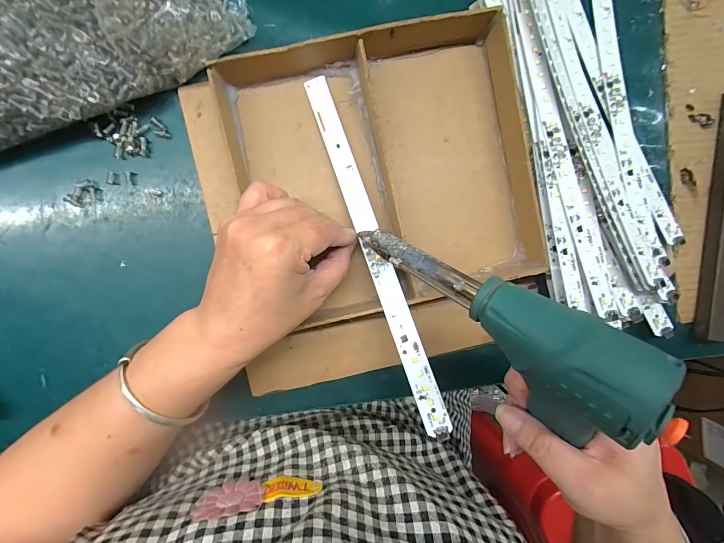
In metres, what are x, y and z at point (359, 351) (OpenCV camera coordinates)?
(-0.002, 0.067, 0.293)

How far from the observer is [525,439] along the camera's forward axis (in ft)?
0.679

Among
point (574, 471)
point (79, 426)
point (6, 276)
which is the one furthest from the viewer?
point (6, 276)

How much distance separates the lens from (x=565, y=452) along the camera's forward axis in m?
0.194

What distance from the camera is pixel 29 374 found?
0.920 ft

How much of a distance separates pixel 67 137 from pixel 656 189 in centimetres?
48.3

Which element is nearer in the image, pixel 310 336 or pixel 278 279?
pixel 278 279

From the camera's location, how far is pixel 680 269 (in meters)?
0.302

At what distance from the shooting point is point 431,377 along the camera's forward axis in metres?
0.241

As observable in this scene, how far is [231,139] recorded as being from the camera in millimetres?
274

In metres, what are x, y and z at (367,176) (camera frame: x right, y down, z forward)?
(0.005, -0.079, 0.288)

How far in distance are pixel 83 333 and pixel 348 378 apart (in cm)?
21.9

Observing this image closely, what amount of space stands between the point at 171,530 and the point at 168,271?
0.180 m

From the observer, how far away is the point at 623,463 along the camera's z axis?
186 millimetres

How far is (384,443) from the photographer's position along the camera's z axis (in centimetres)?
28.1

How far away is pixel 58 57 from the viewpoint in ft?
0.761

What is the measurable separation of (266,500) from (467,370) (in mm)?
185

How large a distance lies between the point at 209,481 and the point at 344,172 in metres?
0.239

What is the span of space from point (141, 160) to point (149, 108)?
0.138 feet

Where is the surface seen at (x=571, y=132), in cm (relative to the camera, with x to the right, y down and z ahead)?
(16.2, -10.8, 26.8)

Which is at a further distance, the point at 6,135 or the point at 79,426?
the point at 6,135

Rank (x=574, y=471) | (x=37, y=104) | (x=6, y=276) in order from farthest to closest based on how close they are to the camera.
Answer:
(x=6, y=276) → (x=37, y=104) → (x=574, y=471)

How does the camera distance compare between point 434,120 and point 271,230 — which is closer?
point 271,230
